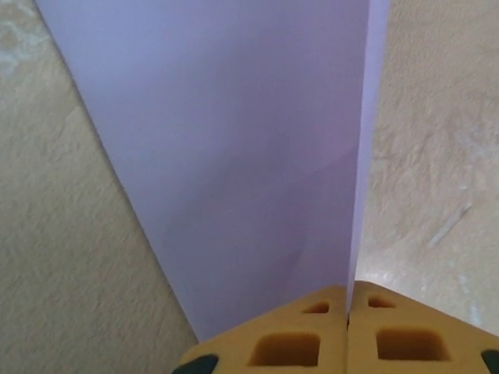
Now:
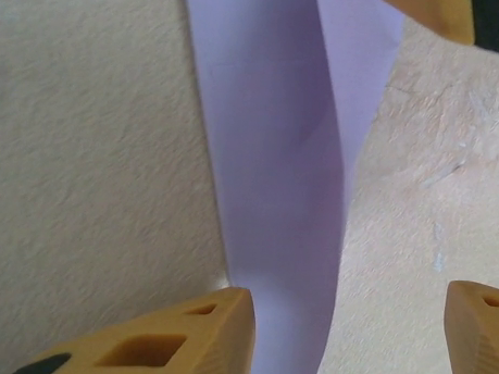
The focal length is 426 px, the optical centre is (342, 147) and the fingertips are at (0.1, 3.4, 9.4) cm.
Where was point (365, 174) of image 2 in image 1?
[365, 253]
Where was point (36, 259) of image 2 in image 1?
out of view
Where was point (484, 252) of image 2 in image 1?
out of view
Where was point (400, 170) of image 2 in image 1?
[401, 236]
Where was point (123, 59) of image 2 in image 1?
[80, 230]
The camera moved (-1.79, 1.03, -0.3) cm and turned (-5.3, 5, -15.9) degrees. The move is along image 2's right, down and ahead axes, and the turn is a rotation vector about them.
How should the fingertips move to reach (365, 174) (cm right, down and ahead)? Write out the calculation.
In image 1: (365, 253)
Lens distortion: small
Corrected for the turn = (365, 253) rotated by (5.3, -5, 15.9) degrees = (304, 210)
Shift in x = 304 - 365 = -61 px
Pixels from centre = 304 - 342 = -38 px
Depth = (focal length * move right - pixels from centre * move ahead) / shift = (426 * (-1.79) - (-38) * (-0.3)) / (-61) = (-762.54 - 11.4) / (-61) = -773.94 / (-61) = 12.7 cm
Right of the camera = (x - centre x) * depth / focal length = (365 - 342) * 12.7 / 426 = 0.7 cm
Down from the camera = (y - centre y) * depth / focal length = (174 - 147) * 12.7 / 426 = 0.8 cm
Offset = (right, down, depth) - fingertips = (0.7, 0.8, 12.7) - (0.1, 3.4, 9.4) = (0.6, -2.6, 3.3) cm
Between the fingers? no
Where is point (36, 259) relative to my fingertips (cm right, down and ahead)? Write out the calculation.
In image 1: out of view, so can't triangulate
Depth by eye: about 7.7 cm
Right of the camera = (x - centre x) * depth / focal length = (36 - 342) * 7.7 / 426 = -5.5 cm
Down from the camera = (y - centre y) * depth / focal length = (259 - 147) * 7.7 / 426 = 2.0 cm
Offset = (right, down, depth) - fingertips = (-5.5, 2.0, 7.7) - (0.1, 3.4, 9.4) = (-5.6, -1.4, -1.7) cm
Between the fingers? no
